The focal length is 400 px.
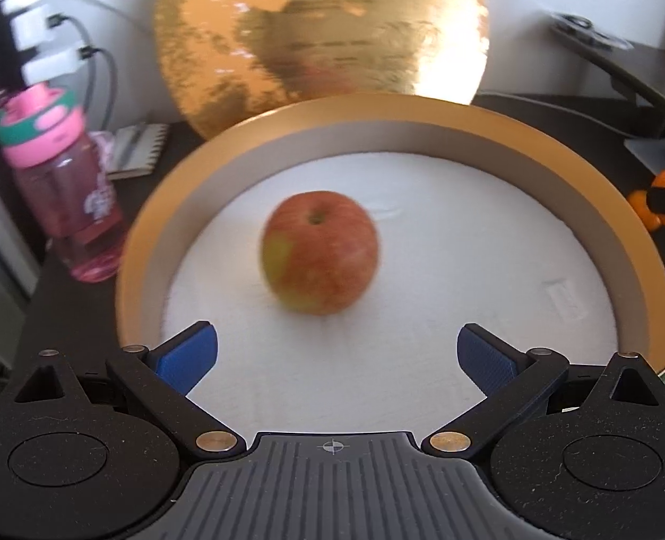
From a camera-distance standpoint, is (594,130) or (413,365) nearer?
(413,365)

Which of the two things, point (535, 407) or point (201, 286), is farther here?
point (201, 286)

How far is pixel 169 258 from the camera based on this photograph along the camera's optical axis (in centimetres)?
28.6

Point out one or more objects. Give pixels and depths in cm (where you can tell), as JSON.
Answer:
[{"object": "pink water bottle", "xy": [63, 188]}, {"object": "round gold box", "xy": [610, 231], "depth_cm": 26.5}, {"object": "red apple", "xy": [320, 252], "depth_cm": 22.7}, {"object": "gold lid", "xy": [324, 8], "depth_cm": 33.4}, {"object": "power strip", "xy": [8, 48]}]

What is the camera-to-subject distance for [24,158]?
0.678ft

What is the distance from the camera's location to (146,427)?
0.06 metres

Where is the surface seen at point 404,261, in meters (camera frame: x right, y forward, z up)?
(0.055, 0.301, 0.006)

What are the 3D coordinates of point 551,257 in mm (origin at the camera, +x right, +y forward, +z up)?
(184, 299, 7)

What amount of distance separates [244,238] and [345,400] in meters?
0.16

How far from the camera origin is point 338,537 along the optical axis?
0.142 ft

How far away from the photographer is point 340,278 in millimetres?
232

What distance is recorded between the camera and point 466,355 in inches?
5.23

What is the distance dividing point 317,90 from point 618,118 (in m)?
0.54

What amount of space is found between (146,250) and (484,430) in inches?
9.48

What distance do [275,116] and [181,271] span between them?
0.16 metres

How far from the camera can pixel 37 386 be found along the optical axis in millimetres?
75

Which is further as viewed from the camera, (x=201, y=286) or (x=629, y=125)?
(x=629, y=125)

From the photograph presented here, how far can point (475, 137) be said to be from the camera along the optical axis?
1.161 feet
